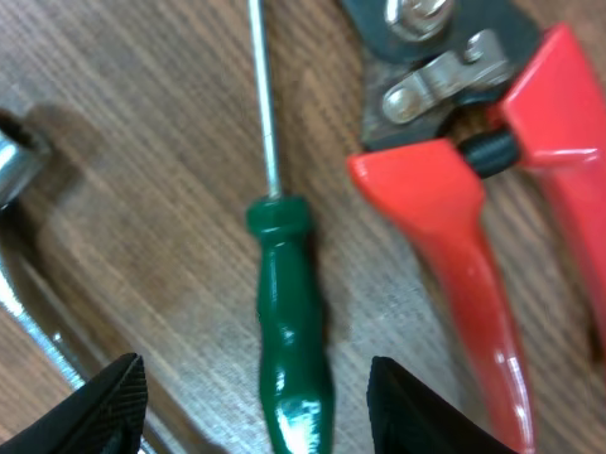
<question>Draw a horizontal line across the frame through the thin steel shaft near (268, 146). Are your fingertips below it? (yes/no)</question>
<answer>Yes.</answer>
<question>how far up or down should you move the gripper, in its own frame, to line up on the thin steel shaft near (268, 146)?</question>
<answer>Up 4.8 cm.</answer>
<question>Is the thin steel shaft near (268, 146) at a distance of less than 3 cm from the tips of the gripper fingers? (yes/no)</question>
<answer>No.</answer>
